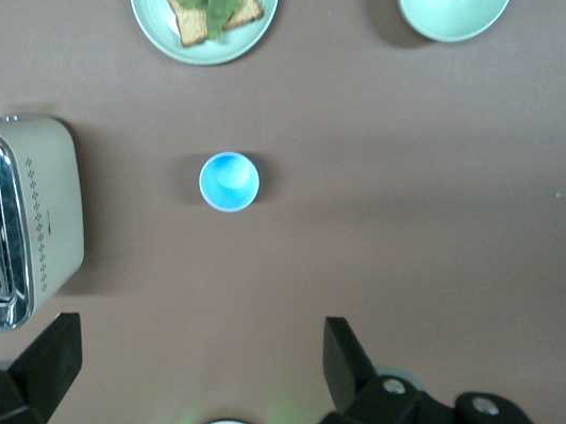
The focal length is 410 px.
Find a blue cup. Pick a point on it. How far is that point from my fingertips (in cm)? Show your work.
Where the fingertips would meet: pixel (203, 338), depth ~ 16.4 cm
Blue cup: pixel (229, 177), depth ~ 60.5 cm
Ahead = object depth - fingertip depth = 60.5 - 16.4 = 44.1 cm
Right of the fingertips ~ 1.1 cm
Down from the fingertips ~ -7.0 cm
Distance = sqrt(ahead**2 + right**2 + down**2) = sqrt(44.1**2 + 1.1**2 + (-7.0)**2) = 44.7 cm
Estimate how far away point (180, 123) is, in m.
0.604
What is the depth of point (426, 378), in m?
0.670
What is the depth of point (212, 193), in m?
0.579
